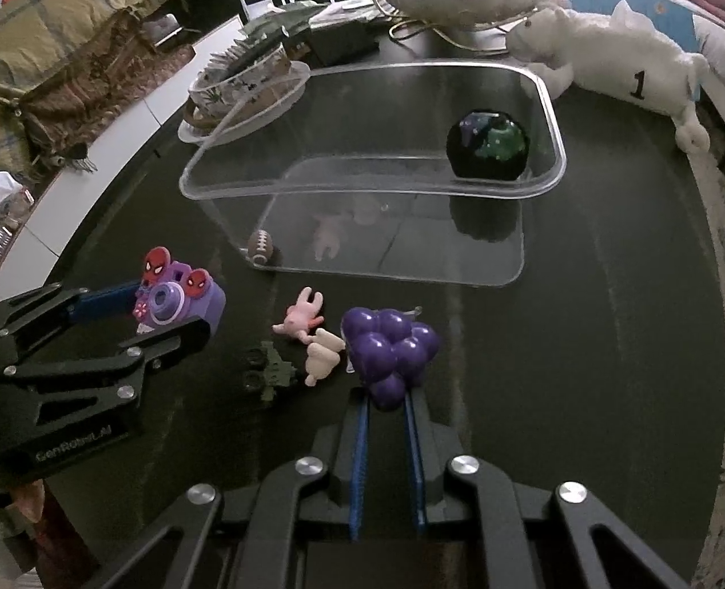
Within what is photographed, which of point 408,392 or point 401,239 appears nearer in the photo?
point 408,392

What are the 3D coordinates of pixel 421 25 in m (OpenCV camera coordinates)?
(0.098, -0.501, 0.506)

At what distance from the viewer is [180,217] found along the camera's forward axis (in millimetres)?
353

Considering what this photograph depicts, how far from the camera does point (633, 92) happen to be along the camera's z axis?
27.9 centimetres

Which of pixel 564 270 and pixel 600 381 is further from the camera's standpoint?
pixel 564 270

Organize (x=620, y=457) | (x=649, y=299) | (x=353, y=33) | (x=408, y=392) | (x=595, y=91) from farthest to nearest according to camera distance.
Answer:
(x=353, y=33) > (x=595, y=91) > (x=649, y=299) > (x=620, y=457) > (x=408, y=392)

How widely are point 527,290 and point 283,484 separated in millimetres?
199

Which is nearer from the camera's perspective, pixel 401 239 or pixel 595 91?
pixel 401 239

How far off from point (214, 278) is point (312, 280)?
9.7cm

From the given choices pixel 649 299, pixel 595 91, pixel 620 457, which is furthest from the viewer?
pixel 595 91

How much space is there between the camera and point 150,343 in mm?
143

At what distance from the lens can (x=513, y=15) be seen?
1.159ft

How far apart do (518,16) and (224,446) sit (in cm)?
63.1

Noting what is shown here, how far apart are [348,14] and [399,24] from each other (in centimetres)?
11.5

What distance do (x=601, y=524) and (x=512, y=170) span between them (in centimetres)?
23.1

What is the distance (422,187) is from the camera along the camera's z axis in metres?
0.152

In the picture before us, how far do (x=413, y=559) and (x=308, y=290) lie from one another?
188mm

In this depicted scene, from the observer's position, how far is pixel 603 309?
0.640 feet

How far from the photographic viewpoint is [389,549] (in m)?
0.157

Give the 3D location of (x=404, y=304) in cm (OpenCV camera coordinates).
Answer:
(2.8, 0.7, 23.3)

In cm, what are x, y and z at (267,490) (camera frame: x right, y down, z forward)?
(-2.2, 4.4, 6.9)

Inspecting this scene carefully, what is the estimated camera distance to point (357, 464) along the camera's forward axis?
0.080 m

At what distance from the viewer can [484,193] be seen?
0.144 m
